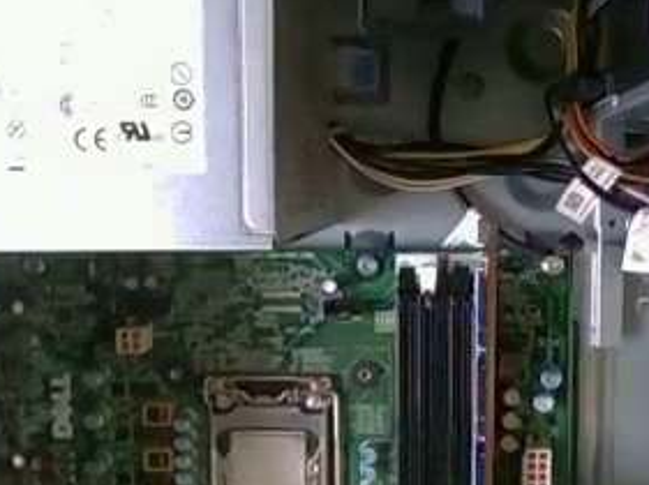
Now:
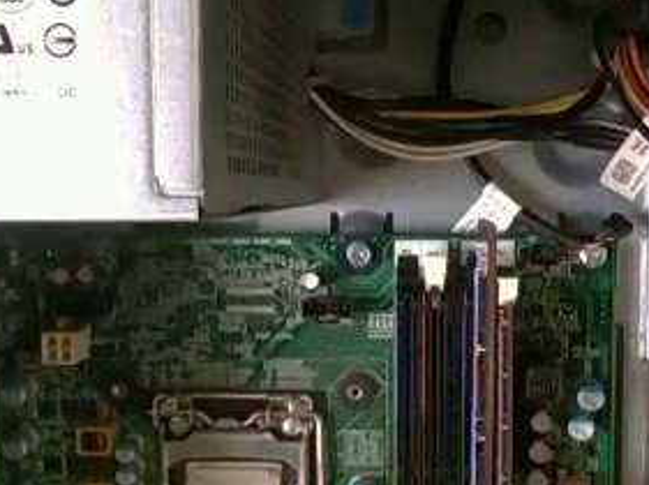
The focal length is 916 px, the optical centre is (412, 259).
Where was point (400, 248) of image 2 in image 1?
[400, 260]
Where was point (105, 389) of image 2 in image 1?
[164, 372]
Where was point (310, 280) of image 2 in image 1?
[329, 286]
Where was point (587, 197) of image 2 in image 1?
[548, 219]
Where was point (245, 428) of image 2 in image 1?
[277, 403]
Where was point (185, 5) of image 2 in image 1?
[265, 110]
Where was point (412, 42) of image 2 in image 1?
[409, 96]
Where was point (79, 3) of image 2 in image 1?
[195, 108]
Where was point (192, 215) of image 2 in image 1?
[269, 247]
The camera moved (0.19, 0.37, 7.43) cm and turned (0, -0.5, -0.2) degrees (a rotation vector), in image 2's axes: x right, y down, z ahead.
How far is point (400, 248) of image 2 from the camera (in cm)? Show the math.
In image 1: (400, 260)
Lens distortion: small
Without the rotation = (400, 260) rotated by (0, 0.5, 0.2) degrees = (408, 260)
Parallax in y = 260 - 248 = 12 px
Pixels from centre = 260 - 259 = 1 px
Depth = (focal length · move down - pixels from centre · move ahead) / parallax = (916 · 0.37 - 1 · 7.43) / 12 = (338.92 - 7.43) / 12 = 331.49 / 12 = 27.6 cm
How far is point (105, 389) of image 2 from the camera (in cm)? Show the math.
In image 1: (164, 372)
Lens distortion: small
Without the rotation = (164, 372) rotated by (0, 0.5, 0.2) degrees = (172, 371)
Parallax in x = 172 - 105 = 67 px
Pixels from centre = 172 - 412 = -240 px
Depth = (focal length · move right - pixels from centre · move ahead) / parallax = (916 · 0.19 - (-240) · 7.43) / 67 = (174.04 - (-1783.2)) / 67 = 1957.24 / 67 = 29.2 cm
